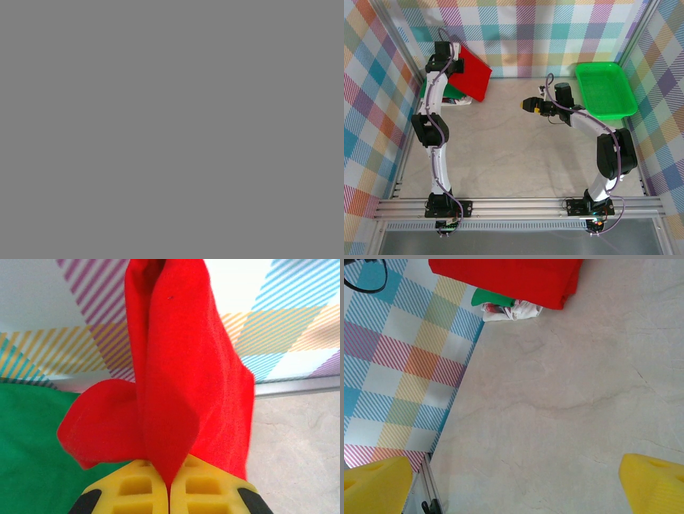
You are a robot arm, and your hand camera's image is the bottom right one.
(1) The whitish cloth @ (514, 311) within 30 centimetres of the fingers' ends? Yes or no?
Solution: no
